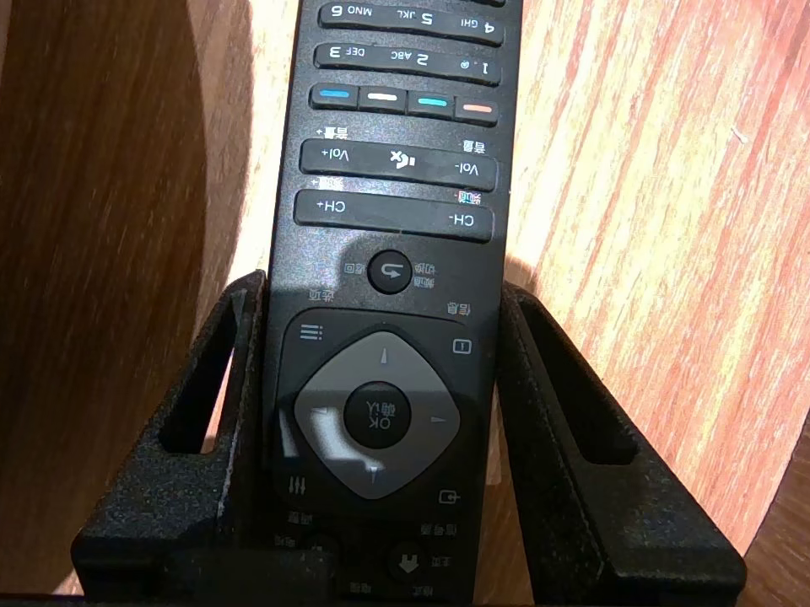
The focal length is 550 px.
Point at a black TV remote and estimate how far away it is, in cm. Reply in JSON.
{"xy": [387, 258], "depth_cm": 9.0}
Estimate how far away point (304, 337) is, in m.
0.09
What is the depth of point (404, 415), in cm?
8.6
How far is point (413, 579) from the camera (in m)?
0.09
